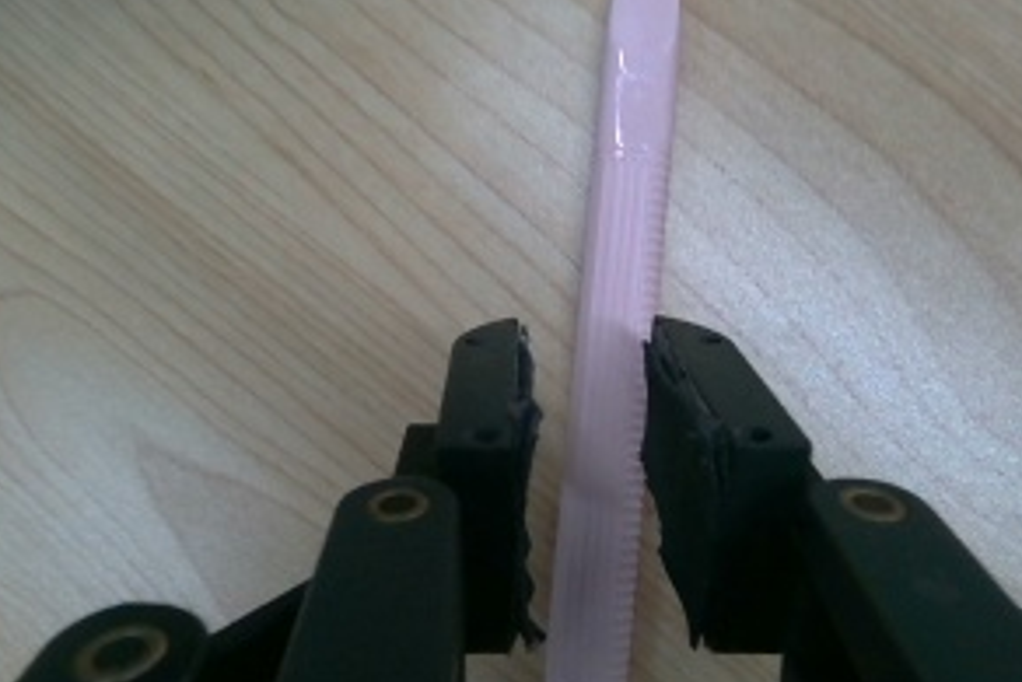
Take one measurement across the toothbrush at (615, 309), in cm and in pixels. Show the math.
Real size ~ 1.3 cm
Opposite edges: (577, 306), (657, 314)
Size in pixels = sqrt((657 - 577)**2 + (314 - 306)**2) = 80 px
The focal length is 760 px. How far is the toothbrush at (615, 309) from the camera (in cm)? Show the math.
Distance from the camera = focal length * real size / size in pixels = 760 * 1.3 / 80 = 12.3 cm
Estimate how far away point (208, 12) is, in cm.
14.3
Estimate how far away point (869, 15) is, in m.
0.13
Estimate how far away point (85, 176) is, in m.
0.14
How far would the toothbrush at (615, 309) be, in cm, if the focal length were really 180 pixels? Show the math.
Distance from the camera = focal length * real size / size in pixels = 180 * 1.3 / 80 = 2.9 cm
